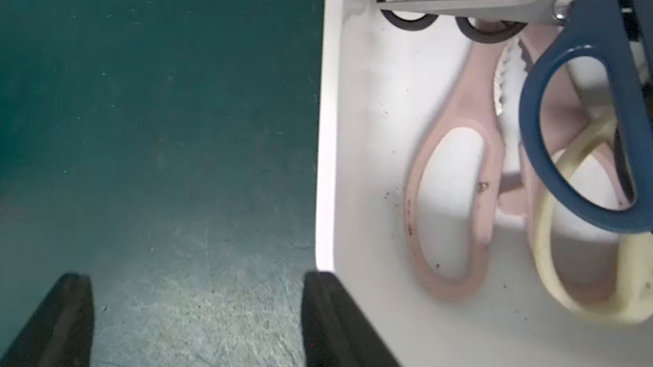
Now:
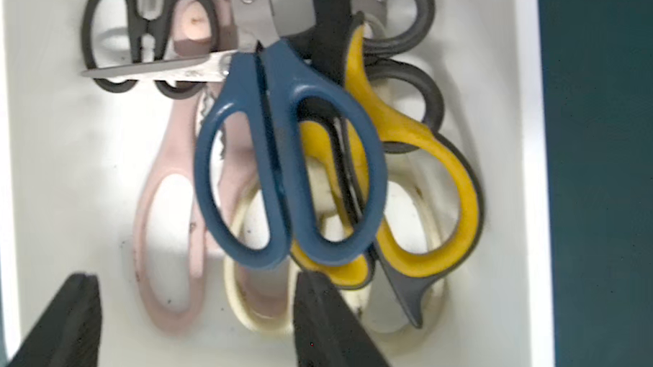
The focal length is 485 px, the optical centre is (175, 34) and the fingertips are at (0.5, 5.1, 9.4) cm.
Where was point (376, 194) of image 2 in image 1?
out of view
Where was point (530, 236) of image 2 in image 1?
out of view
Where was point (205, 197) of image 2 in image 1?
[536, 147]
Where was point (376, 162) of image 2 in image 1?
out of view
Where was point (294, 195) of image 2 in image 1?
out of view
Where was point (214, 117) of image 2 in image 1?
[552, 61]
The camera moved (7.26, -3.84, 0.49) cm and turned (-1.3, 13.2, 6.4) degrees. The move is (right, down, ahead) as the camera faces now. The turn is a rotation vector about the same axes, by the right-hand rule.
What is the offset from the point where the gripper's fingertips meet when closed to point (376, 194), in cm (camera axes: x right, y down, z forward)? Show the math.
Same point in image 1: out of view, so can't triangulate
Estimated depth ≈ 15.4 cm
Right of the camera ≈ 6.4 cm
Down from the camera ≈ 4.7 cm
Offset = (right, down, depth) - fingertips = (6.4, 4.7, 15.4) - (0.5, 5.1, 9.4) = (5.9, -0.4, 6.0) cm
Would the fingertips close on that exact spot? no
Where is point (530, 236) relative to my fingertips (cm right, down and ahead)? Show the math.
Same point in image 1: out of view, so can't triangulate
Estimated depth ≈ 13.6 cm
Right of the camera ≈ 10.0 cm
Down from the camera ≈ 5.3 cm
Offset = (right, down, depth) - fingertips = (10.0, 5.3, 13.6) - (0.5, 5.1, 9.4) = (9.5, 0.2, 4.2) cm
Would the fingertips close on that exact spot? no
